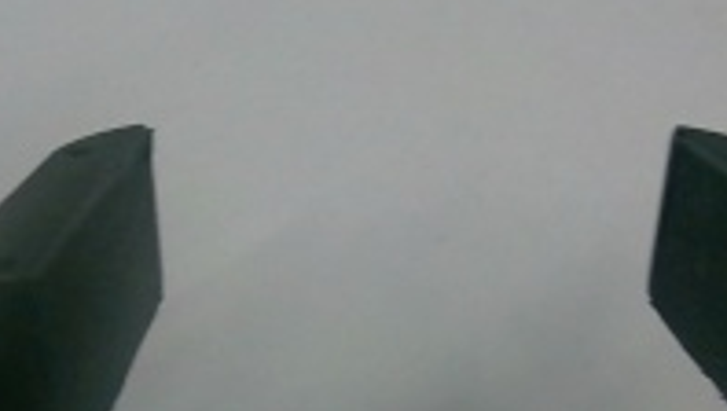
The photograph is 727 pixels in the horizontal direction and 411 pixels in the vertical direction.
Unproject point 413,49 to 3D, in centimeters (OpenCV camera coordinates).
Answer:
(1.2, -3.9, 19.7)

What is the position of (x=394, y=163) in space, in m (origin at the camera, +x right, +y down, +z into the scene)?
(0.007, -0.009, 0.170)

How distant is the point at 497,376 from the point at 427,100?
0.073m

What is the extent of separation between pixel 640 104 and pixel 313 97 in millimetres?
74

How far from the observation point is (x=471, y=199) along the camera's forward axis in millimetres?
162

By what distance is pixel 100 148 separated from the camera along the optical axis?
0.096m

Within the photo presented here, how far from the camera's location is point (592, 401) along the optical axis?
13.0 centimetres

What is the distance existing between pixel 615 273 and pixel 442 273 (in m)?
0.032

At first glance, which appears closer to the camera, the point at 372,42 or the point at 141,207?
the point at 141,207

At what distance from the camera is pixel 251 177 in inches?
6.66

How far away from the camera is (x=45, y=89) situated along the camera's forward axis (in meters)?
0.194

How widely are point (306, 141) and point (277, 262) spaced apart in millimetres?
34

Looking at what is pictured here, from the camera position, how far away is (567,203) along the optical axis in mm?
160

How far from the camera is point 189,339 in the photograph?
0.468ft

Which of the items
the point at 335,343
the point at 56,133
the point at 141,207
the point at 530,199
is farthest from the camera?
the point at 56,133

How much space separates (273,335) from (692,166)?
0.077 meters

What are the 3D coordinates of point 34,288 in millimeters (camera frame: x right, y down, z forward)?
(-29, 7, 70)

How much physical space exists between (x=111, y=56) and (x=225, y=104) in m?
0.038

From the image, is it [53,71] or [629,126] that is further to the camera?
[53,71]

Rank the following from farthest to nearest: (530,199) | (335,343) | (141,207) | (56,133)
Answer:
(56,133) → (530,199) → (335,343) → (141,207)

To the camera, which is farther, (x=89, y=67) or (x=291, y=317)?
(x=89, y=67)

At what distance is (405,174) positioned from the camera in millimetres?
168

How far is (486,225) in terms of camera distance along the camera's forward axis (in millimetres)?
157
